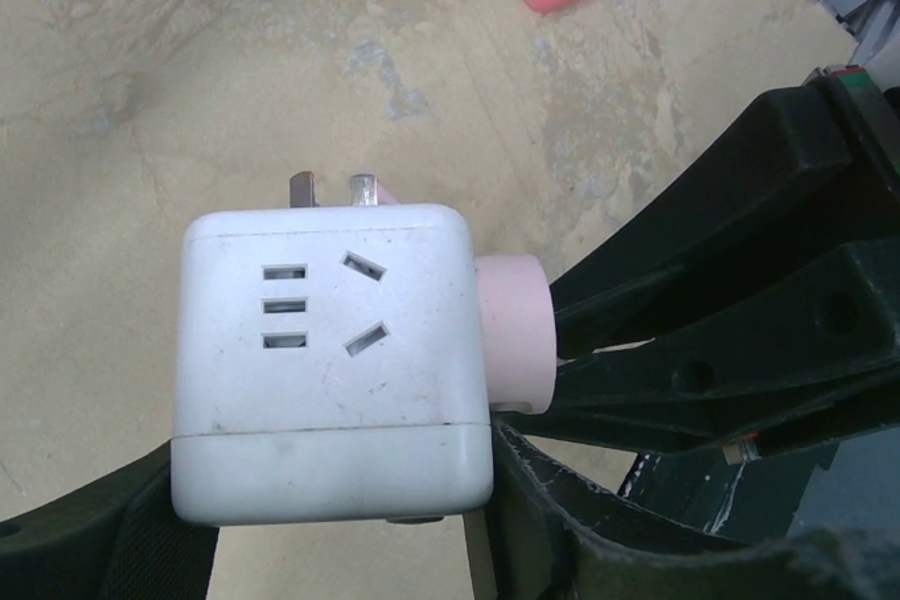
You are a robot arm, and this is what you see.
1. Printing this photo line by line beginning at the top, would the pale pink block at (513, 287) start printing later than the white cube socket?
no
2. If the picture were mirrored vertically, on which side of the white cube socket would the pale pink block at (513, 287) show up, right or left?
right
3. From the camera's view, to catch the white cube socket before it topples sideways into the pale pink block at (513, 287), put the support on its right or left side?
right
